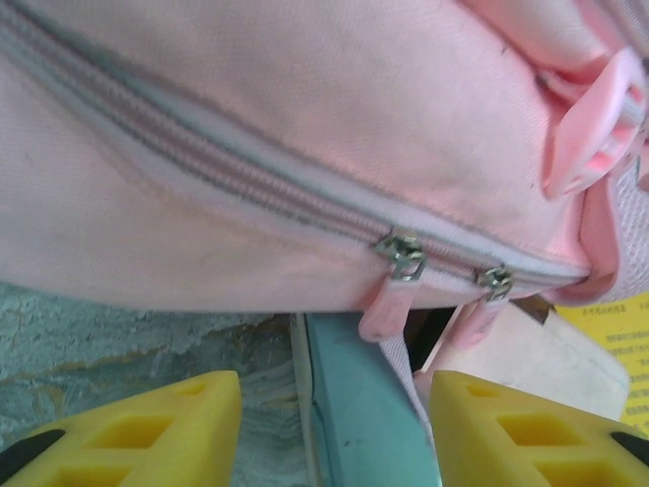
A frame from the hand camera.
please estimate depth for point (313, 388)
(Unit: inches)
5.9 in.
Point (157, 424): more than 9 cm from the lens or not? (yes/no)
No.
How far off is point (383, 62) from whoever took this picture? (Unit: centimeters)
7.9 cm.
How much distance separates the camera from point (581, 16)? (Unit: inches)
3.6 in.
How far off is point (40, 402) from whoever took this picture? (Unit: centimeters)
17.1 cm.
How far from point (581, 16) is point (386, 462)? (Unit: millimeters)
137 mm.
